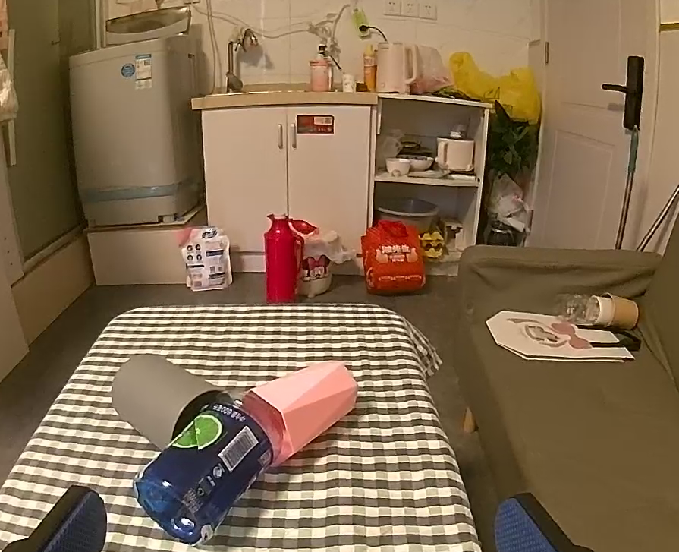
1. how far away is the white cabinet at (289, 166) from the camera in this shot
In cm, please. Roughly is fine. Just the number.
193
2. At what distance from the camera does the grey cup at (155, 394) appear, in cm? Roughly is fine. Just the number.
35
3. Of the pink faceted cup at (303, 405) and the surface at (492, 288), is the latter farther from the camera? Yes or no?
Yes
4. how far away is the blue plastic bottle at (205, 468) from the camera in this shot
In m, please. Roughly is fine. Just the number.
0.28
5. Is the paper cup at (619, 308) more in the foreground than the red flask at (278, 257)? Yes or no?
Yes
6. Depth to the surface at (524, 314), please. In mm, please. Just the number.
1087
